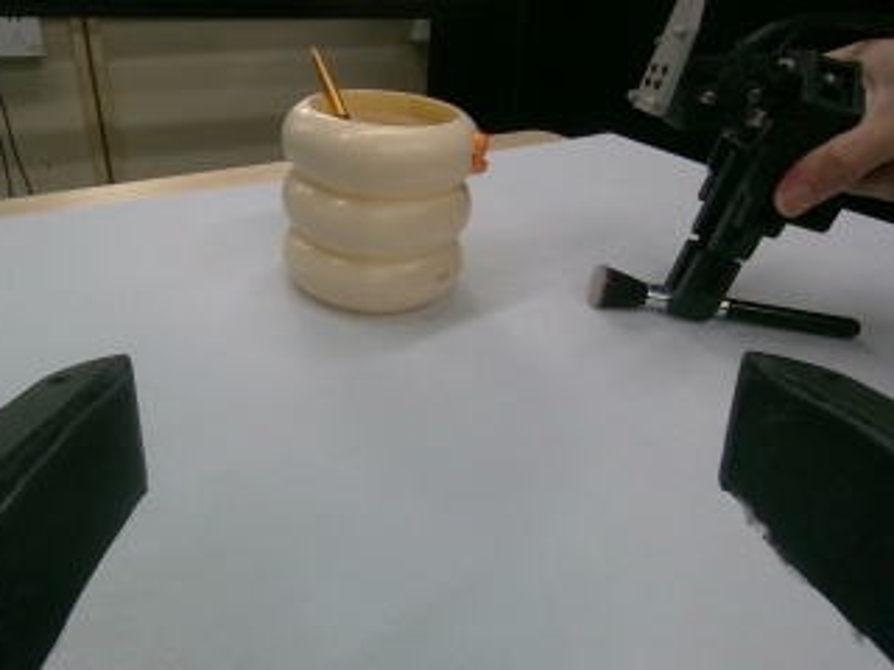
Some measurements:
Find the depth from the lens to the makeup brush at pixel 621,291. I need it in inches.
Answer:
13.6 inches.
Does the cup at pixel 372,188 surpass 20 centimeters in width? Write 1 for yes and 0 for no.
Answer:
0
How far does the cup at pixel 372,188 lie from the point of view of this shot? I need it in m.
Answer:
0.284 meters.
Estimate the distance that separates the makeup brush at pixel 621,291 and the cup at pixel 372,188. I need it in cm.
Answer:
16.1 centimeters.
